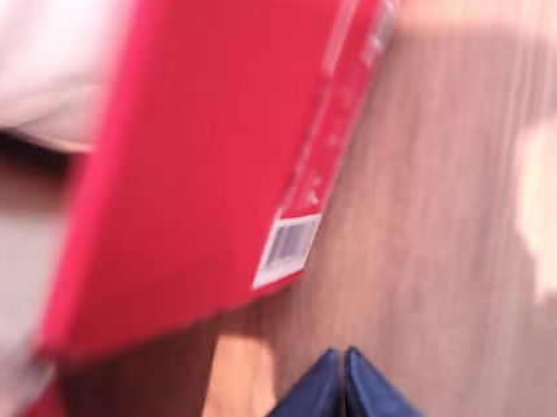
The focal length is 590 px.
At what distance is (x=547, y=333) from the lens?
0.17 metres

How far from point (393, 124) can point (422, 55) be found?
2.2 cm

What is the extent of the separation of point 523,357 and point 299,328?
7.3cm

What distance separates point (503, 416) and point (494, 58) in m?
0.11

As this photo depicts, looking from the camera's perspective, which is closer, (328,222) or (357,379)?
(357,379)

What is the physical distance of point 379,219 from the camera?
0.626 ft

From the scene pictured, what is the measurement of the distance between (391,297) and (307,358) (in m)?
0.04

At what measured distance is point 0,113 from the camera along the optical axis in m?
0.17

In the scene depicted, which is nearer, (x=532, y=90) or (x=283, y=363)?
(x=532, y=90)

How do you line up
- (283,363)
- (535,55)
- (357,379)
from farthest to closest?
(283,363)
(535,55)
(357,379)

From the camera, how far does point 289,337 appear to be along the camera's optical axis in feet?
0.67

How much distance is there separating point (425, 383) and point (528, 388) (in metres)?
0.03

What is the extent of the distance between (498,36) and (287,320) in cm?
11.3

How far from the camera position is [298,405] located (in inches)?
3.95

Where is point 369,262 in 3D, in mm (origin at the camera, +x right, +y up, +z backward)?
(30, -18, -192)

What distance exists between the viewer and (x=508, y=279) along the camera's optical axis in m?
0.18

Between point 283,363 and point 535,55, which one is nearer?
point 535,55

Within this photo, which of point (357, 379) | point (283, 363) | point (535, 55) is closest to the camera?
point (357, 379)

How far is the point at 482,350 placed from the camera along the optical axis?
0.18 metres

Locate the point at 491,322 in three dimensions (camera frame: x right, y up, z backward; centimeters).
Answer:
(6.6, -3.5, -17.7)

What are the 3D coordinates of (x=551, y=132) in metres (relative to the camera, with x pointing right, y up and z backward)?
(0.080, 0.023, -0.171)

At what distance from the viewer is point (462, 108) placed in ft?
0.59

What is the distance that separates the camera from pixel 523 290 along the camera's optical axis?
0.571ft
